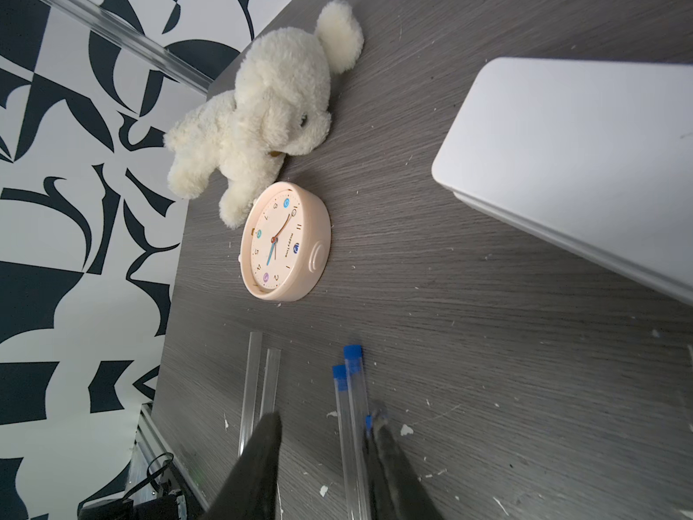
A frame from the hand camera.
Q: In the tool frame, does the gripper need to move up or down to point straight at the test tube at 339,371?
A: Move down.
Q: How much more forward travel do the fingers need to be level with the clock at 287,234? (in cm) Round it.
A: 22 cm more.
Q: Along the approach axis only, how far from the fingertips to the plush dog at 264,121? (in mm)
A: 236 mm from the fingertips.
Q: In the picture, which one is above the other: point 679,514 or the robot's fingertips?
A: The robot's fingertips appear above point 679,514 in the picture.
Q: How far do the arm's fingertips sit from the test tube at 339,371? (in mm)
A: Roughly 159 mm.
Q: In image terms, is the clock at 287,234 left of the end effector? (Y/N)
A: Y
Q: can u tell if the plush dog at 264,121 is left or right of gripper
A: Left, no doubt.
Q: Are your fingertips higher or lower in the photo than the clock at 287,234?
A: In the photo, the fingertips appear lower than the clock at 287,234.
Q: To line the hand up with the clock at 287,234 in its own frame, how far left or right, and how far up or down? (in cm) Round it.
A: Shift 5 cm to the left and 3 cm down.
